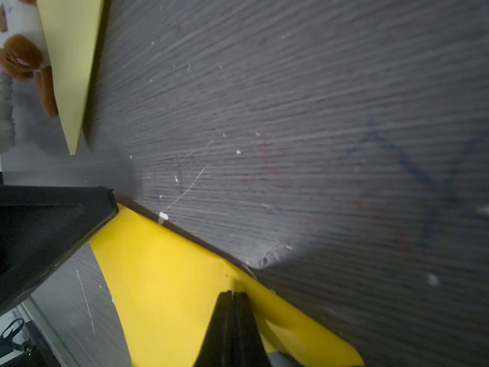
measured fingertip distance to the paper @ (170, 286): 49 millimeters.
